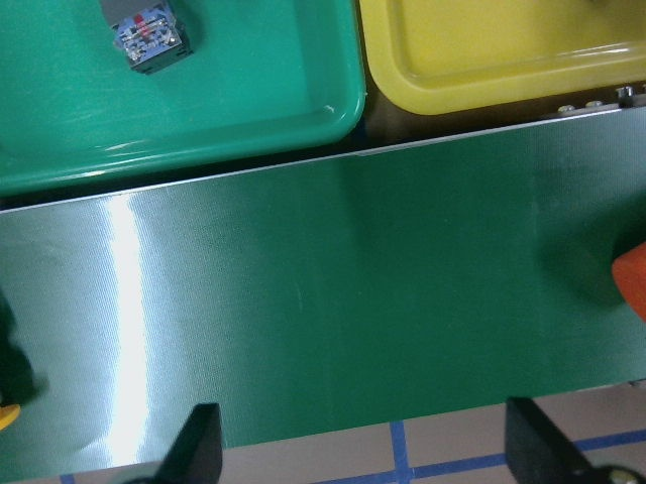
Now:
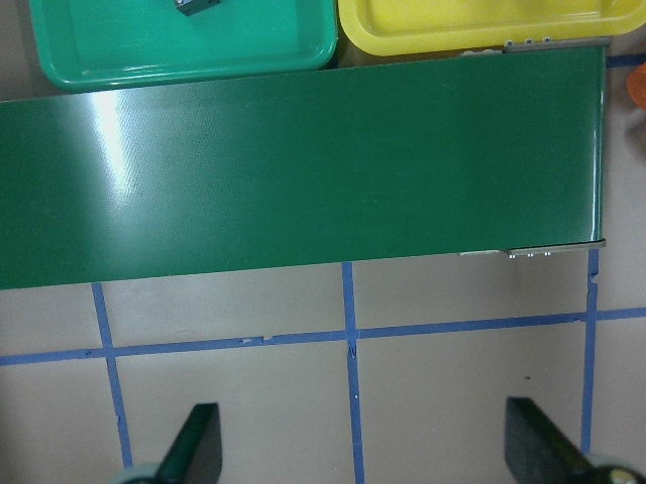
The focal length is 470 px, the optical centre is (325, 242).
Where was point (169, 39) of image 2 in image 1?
[125, 109]
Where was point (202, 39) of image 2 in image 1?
[172, 106]
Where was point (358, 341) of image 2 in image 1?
[413, 481]
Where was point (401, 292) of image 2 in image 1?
[466, 417]
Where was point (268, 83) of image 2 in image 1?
[276, 177]
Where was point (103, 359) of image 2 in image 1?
out of view
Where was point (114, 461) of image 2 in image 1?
out of view
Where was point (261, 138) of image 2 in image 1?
[271, 256]
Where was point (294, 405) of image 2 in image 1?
out of view
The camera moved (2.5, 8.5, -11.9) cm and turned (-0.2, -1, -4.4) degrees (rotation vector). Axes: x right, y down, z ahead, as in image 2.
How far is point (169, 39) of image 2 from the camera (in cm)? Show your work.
In image 1: (125, 109)
Lens distortion: small
Without the rotation = (125, 109) rotated by (0.2, 1, 4.4) degrees = (145, 94)
Disparity in y = 94 - 39 = 55 px
Pixels from centre = 94 - 242 = -148 px
Depth = (focal length * move down - pixels from centre * move ahead) / disparity = (470 * 8.5 - (-148) * (-11.9)) / 55 = (3995 - 1761.2) / 55 = 2233.8 / 55 = 40.6 cm
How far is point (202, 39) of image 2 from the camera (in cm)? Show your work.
In image 1: (172, 106)
Lens distortion: small
Without the rotation = (172, 106) rotated by (0.2, 1, 4.4) degrees = (192, 94)
Disparity in y = 94 - 39 = 55 px
Pixels from centre = 94 - 242 = -148 px
Depth = (focal length * move down - pixels from centre * move ahead) / disparity = (470 * 8.5 - (-148) * (-11.9)) / 55 = (3995 - 1761.2) / 55 = 2233.8 / 55 = 40.6 cm
